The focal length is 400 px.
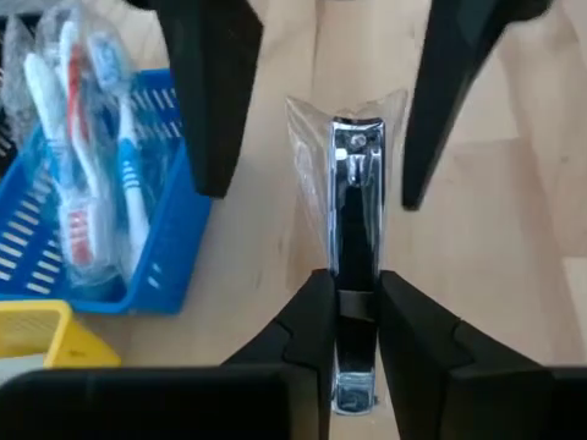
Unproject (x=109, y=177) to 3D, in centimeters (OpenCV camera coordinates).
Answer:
(-10.3, -2.4, 23.0)

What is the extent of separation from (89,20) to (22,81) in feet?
0.18

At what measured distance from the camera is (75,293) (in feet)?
0.71

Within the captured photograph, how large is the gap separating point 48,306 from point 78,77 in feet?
0.46

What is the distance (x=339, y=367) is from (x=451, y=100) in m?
0.07

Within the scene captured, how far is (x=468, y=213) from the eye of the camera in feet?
0.70

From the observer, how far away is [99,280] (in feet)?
0.70

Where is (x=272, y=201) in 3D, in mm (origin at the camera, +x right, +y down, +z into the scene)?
(-13, -12, 252)

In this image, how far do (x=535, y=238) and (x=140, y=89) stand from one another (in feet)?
0.80

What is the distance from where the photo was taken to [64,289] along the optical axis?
0.831 feet

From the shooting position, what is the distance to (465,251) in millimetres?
203

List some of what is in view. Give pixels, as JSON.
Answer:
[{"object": "clear plastic sleeve", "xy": [351, 209]}]

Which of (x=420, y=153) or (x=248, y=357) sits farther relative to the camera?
(x=420, y=153)

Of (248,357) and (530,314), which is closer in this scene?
(248,357)

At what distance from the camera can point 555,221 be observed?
0.20 m

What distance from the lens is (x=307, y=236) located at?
0.23 metres

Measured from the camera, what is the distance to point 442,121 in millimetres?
89
